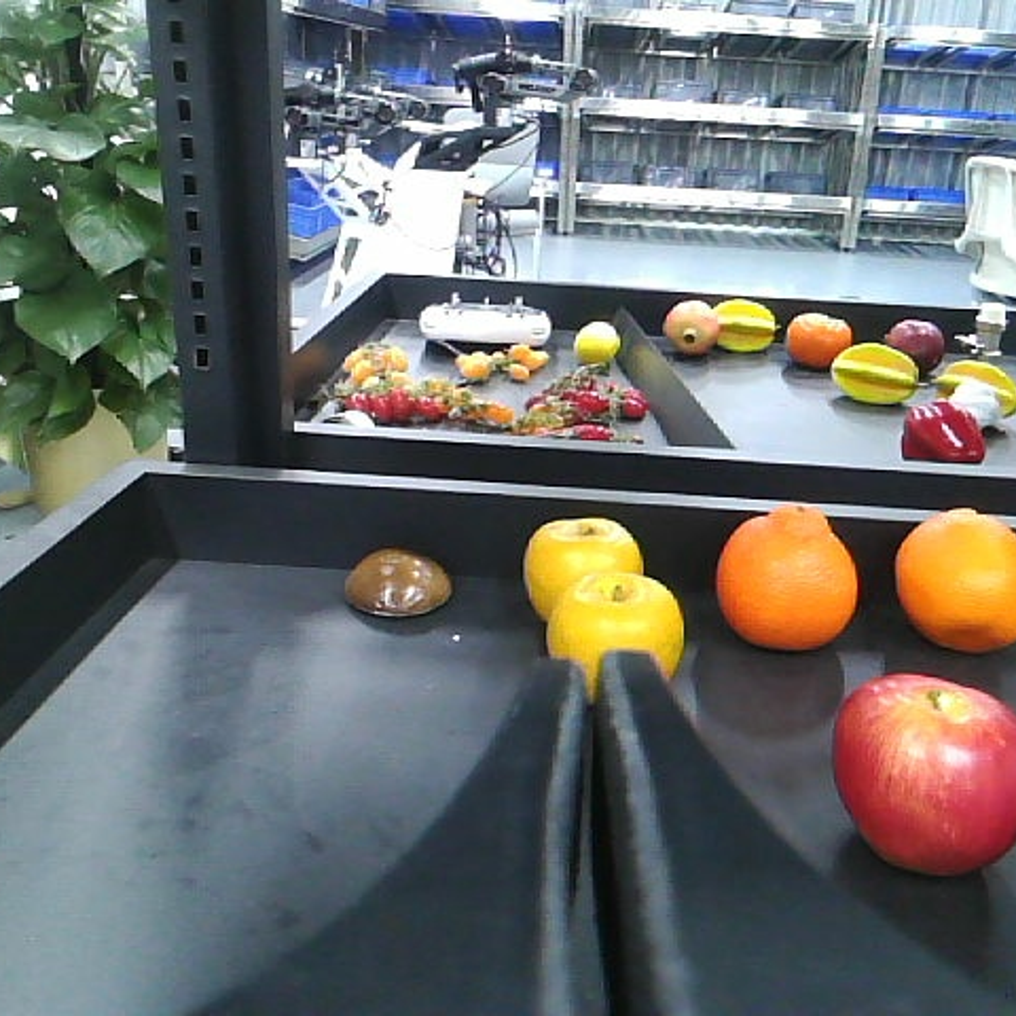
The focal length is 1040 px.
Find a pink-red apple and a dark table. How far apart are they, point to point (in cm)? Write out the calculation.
Pink-red apple: at (934, 773), depth ≈ 48.9 cm
Dark table: at (195, 786), depth ≈ 52.9 cm
Gap in the image plane ≈ 36.1 cm
Depth gap = 52.9 − 48.9 = 4.0 cm
Total distance = √(gap in the image plane² + depth gap²) = √(36.1² + 4.0²) = 36.3 cm
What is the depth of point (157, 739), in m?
0.564
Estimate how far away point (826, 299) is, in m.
1.592
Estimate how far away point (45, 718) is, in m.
0.575
